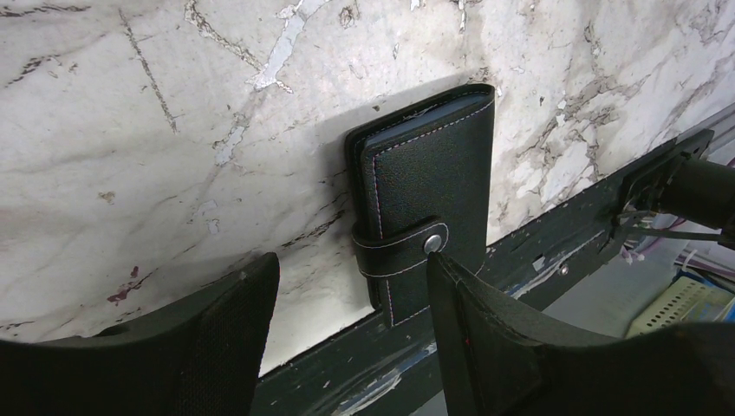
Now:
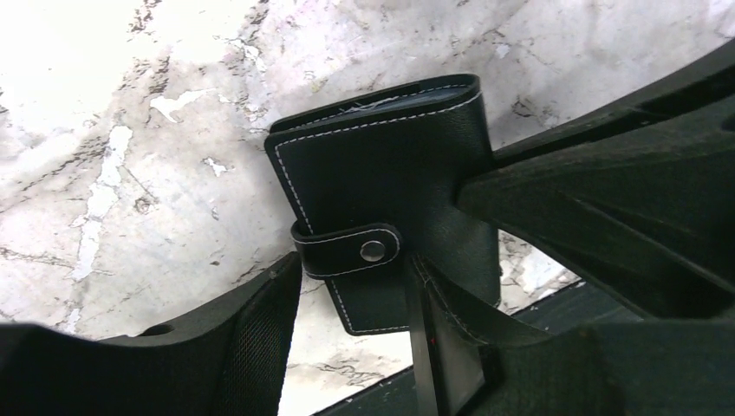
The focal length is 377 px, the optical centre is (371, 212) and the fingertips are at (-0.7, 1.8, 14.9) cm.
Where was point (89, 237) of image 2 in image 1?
[288, 36]
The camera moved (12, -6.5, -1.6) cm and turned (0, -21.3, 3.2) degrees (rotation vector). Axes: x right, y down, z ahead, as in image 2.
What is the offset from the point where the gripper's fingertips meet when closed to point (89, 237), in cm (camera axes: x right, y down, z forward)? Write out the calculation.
In image 1: (288, 36)
Lens distortion: small
With the camera's turn undone = (288, 36) rotated by (0, 21.3, -3.2) degrees = (420, 40)
Disparity in x = 420 - 89 = 331 px
Pixels from centre = 420 - 371 = 49 px
Depth = (focal length * move right - pixels from centre * move ahead) / disparity = (377 * 12 - 49 * (-1.6)) / 331 = (4524 - (-78.4)) / 331 = 4602.4 / 331 = 13.9 cm
Right of the camera = (x - centre x) * depth / focal length = (89 - 371) * 13.9 / 377 = -10.4 cm
Down from the camera = (y - centre y) * depth / focal length = (237 - 212) * 13.9 / 377 = 0.9 cm
From the fingertips = (right, down, depth) - fingertips = (-10.4, 0.9, 13.9) - (-0.7, 1.8, 14.9) = (-9.7, -0.9, -1.0) cm
Would the fingertips close on that exact spot? no
